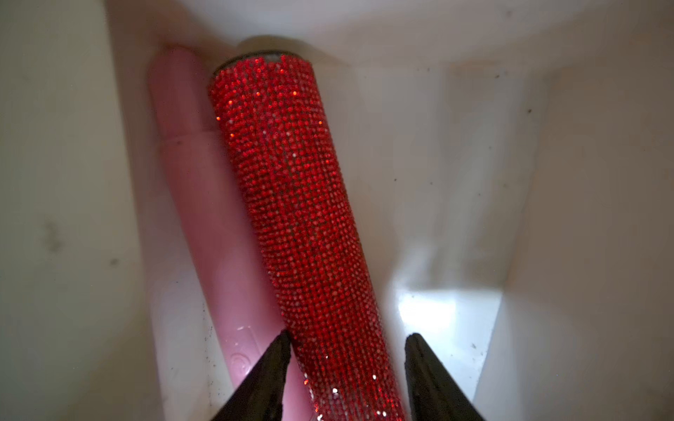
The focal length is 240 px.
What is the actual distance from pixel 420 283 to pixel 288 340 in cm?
6.9

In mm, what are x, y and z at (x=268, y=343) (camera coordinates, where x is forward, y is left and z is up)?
(101, 32, -53)

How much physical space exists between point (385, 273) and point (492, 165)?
0.224 ft

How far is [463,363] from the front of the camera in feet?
0.41

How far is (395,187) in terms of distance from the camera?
114mm

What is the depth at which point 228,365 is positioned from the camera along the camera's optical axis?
10.5 cm

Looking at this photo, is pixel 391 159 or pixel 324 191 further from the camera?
pixel 391 159

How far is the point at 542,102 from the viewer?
91mm

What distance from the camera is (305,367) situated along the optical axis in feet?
0.31

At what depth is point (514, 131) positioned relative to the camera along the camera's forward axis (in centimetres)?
9.6

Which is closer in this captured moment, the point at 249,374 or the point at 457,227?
the point at 249,374

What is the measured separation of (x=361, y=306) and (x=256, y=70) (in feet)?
0.30

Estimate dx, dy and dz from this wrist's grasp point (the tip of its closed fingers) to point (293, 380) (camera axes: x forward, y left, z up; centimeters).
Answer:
(0.3, 2.1, -1.5)

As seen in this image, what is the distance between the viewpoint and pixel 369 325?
9.7 cm

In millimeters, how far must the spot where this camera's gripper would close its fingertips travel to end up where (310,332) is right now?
15

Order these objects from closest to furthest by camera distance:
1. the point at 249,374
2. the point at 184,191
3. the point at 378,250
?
the point at 249,374, the point at 184,191, the point at 378,250

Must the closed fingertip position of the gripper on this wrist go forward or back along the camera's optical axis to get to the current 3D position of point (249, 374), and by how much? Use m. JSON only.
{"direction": "back", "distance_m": 0.021}

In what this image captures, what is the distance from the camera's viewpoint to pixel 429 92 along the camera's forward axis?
0.326 feet

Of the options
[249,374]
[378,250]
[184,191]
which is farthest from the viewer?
[378,250]

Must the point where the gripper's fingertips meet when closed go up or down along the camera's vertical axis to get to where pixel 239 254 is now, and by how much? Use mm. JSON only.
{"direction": "up", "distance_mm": 34}

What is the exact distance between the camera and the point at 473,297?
0.384ft

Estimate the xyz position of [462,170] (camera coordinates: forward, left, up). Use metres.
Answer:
(0.104, -0.053, 0.017)

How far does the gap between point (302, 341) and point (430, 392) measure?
0.05 metres

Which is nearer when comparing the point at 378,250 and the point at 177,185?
the point at 177,185

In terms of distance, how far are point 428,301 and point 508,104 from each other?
0.298 feet

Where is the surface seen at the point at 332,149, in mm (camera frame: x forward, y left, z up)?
(96, 4, 23)

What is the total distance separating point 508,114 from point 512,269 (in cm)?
6.4
